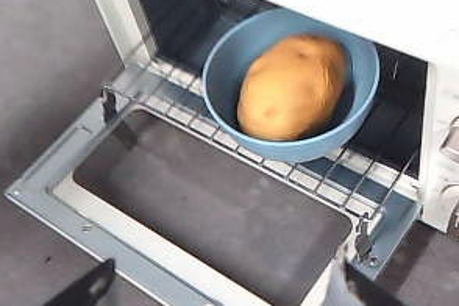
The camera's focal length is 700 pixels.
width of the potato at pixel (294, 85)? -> 6.5 centimetres.
